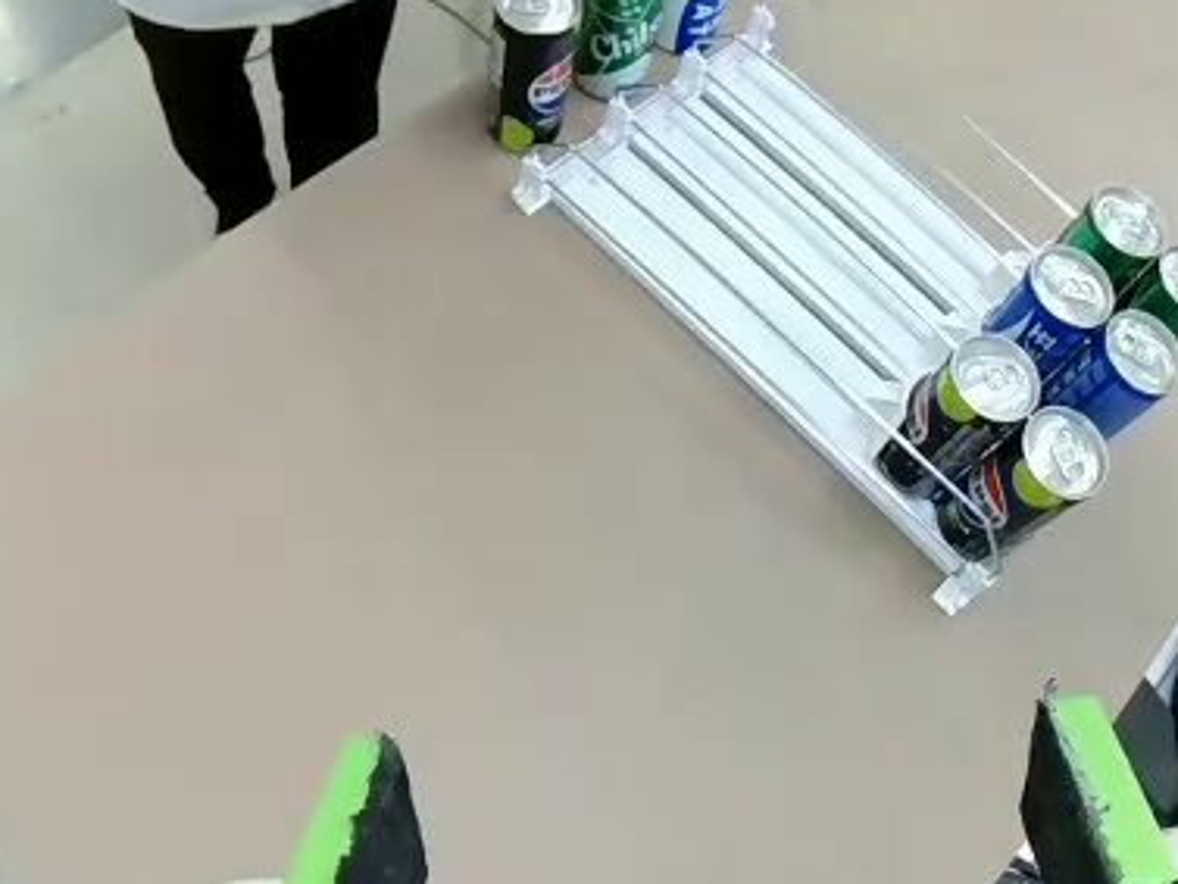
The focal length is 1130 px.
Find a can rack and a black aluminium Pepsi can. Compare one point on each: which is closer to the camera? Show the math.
Can rack: pixel (817, 267), depth ≈ 73.1 cm
Black aluminium Pepsi can: pixel (532, 42), depth ≈ 63.5 cm
Compare the depths: 63.5 < 73.1
Answer: black aluminium Pepsi can
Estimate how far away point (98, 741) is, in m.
0.538
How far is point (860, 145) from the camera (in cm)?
78.2
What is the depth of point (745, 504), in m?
0.662
